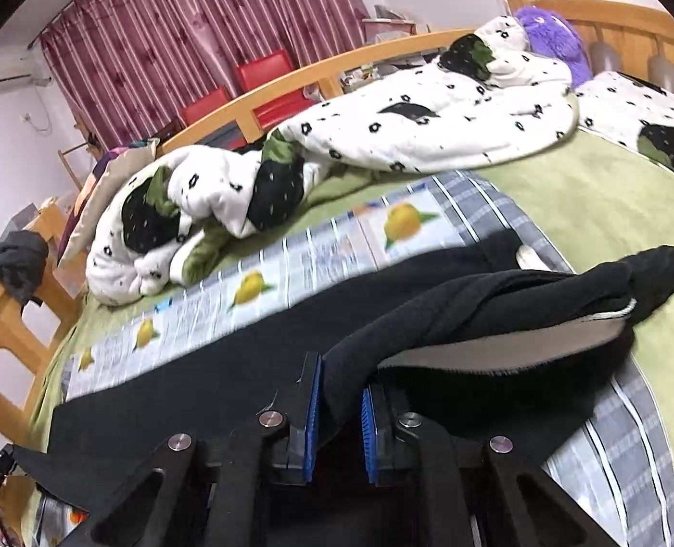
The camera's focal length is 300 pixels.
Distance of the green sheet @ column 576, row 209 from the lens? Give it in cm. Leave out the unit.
31

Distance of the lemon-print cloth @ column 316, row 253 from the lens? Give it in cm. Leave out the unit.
43

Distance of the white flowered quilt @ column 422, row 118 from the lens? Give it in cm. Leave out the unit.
49

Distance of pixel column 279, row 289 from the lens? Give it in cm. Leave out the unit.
41

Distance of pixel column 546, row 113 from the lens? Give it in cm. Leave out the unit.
47

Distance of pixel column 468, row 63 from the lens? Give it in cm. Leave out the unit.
59

